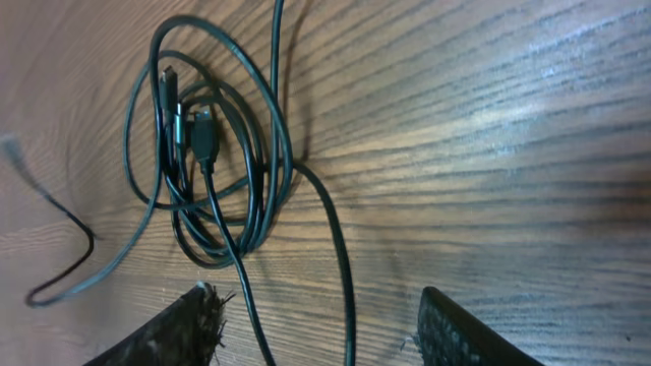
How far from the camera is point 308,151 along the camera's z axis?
7.10 inches

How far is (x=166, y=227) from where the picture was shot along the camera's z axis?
0.913 ft

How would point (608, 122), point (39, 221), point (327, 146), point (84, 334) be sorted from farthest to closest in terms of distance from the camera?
1. point (39, 221)
2. point (84, 334)
3. point (327, 146)
4. point (608, 122)

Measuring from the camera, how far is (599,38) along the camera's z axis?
4.17 inches

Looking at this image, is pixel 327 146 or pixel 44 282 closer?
pixel 327 146

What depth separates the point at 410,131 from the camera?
0.479 ft

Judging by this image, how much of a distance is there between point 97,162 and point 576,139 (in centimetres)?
40.0

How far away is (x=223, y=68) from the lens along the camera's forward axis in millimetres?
213

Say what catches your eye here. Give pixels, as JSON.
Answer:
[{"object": "coil", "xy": [215, 174]}]

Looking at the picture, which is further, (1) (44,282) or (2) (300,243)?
(1) (44,282)

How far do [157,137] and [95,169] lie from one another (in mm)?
171

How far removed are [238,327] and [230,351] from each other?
0.026m

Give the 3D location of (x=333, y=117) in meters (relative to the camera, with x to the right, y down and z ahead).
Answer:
(0.005, -0.033, 0.169)

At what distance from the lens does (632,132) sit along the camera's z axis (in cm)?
10.4

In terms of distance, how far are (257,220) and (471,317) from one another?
0.472 feet

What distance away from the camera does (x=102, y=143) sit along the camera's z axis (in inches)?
13.11

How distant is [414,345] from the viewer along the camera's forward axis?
15.8cm

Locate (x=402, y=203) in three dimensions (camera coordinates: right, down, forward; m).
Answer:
(0.037, 0.010, 0.153)
